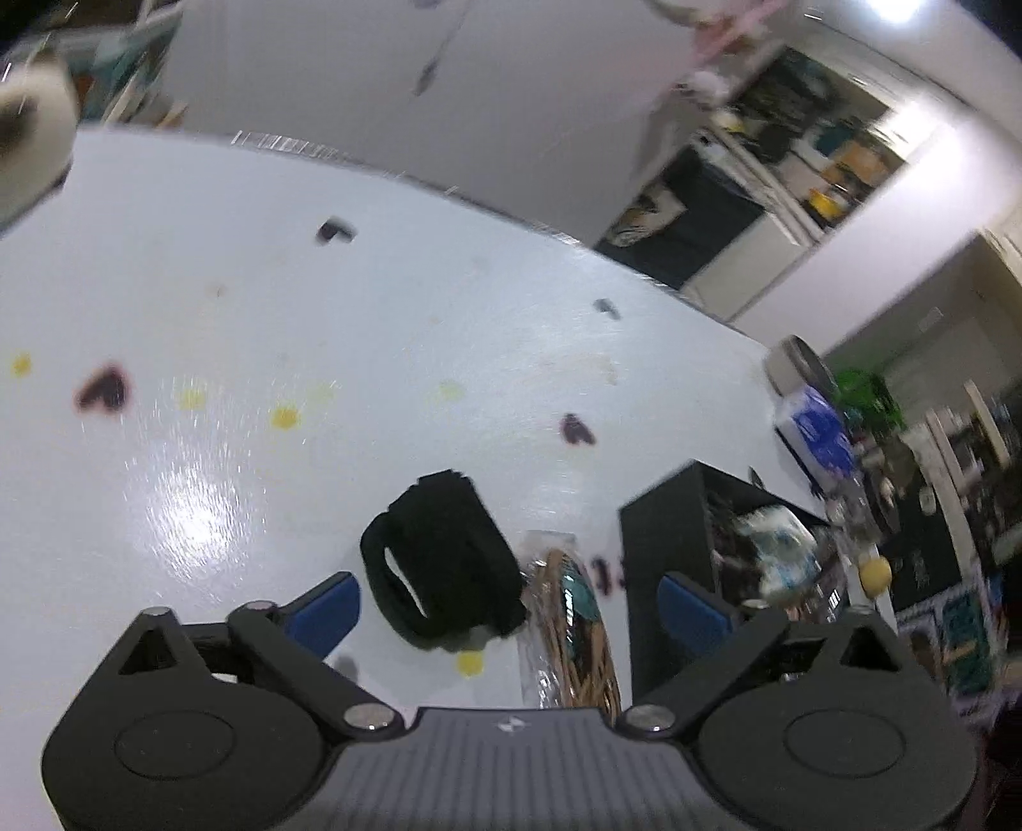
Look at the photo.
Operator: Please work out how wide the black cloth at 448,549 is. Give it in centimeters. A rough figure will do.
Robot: Approximately 6 centimeters.
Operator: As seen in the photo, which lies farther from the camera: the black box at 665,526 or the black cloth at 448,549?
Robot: The black box.
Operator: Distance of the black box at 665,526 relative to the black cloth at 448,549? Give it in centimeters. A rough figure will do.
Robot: Approximately 13 centimeters.
